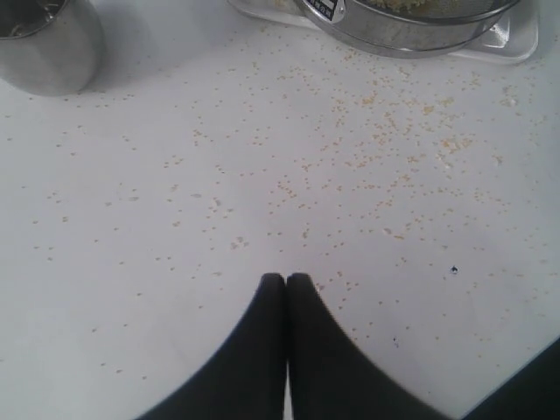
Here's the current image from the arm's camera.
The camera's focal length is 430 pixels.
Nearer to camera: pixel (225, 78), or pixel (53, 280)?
pixel (53, 280)

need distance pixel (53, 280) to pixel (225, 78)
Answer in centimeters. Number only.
17.9

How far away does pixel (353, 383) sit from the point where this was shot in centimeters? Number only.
6.8

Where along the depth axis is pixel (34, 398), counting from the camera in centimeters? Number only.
25.0

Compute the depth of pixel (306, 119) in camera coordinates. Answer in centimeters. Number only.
32.1

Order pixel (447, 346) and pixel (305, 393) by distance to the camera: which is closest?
pixel (305, 393)

